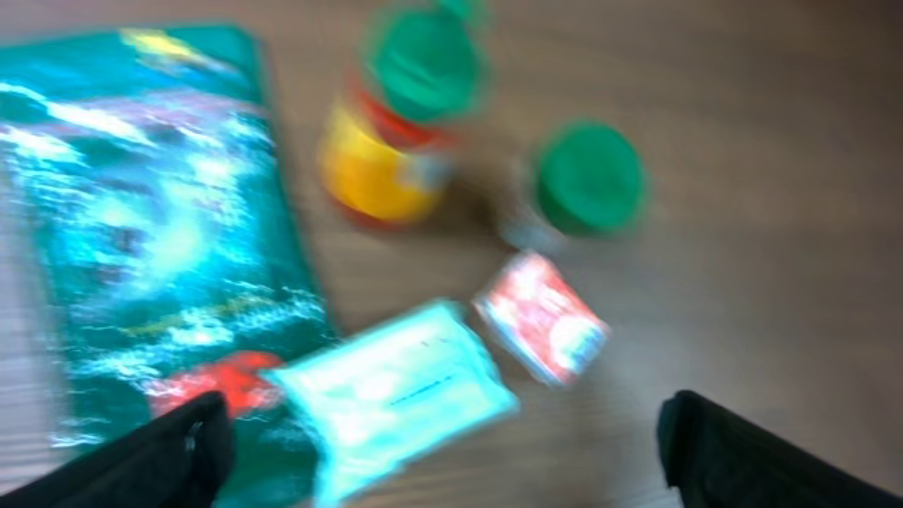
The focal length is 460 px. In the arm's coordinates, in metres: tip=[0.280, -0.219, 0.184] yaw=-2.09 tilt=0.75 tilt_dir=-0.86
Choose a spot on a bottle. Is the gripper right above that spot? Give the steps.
Bottle: pixel (415, 86)
Spot straight below the gripper: (356, 384)
Gap right in the image ~ 0.000 m
Gap up in the image ~ 0.106 m
Image right, in the arm's axes = (cos(yaw), sin(yaw)) = (cos(-2.09), sin(-2.09)) = (-0.496, -0.868)
Image up, in the arm's axes = (-sin(yaw), cos(yaw)) = (0.868, -0.496)
Move = gap right * image right + gap up * image up = 0.000 * (-0.496, -0.868) + 0.106 * (0.868, -0.496) = (0.092, -0.053) m
Goal = tip + move = (0.280, -0.219) + (0.092, -0.053) = (0.372, -0.272) m
Length of the move = sqrt(0.092**2 + (-0.053)**2) = 0.106 m
Lined up (within 0.02 m)? 0.106 >= 0.02, so no
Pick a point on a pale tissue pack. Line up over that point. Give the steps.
Pale tissue pack: pixel (402, 388)
Spot straight below the gripper: (356, 384)
Gap right in the image ~ 0.027 m
Gap up in the image ~ -0.002 m
Image right, in the arm's axes = (cos(yaw), sin(yaw)) = (cos(-2.09), sin(-2.09)) = (-0.496, -0.868)
Image up, in the arm's axes = (-sin(yaw), cos(yaw)) = (0.868, -0.496)
Move = gap right * image right + gap up * image up = 0.027 * (-0.496, -0.868) + (-0.002) * (0.868, -0.496) = (-0.015, -0.022) m
Goal = tip + move = (0.280, -0.219) + (-0.015, -0.022) = (0.265, -0.241) m
Length of the move = sqrt((-0.015)**2 + (-0.022)**2) = 0.027 m
Lined up already (within 0.02 m)? 0.027 >= 0.02, so no
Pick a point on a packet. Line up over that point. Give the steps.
Packet: pixel (546, 326)
Spot straight below the gripper: (356, 384)
Gap right in the image ~ 0.118 m
Gap up in the image ~ 0.037 m
Image right, in the arm's axes = (cos(yaw), sin(yaw)) = (cos(-2.09), sin(-2.09)) = (-0.496, -0.868)
Image up, in the arm's axes = (-sin(yaw), cos(yaw)) = (0.868, -0.496)
Move = gap right * image right + gap up * image up = 0.118 * (-0.496, -0.868) + 0.037 * (0.868, -0.496) = (-0.026, -0.121) m
Goal = tip + move = (0.280, -0.219) + (-0.026, -0.121) = (0.254, -0.340) m
Length of the move = sqrt((-0.026)**2 + (-0.121)**2) = 0.124 m
Lined up already (within 0.02 m)? 0.124 >= 0.02, so no
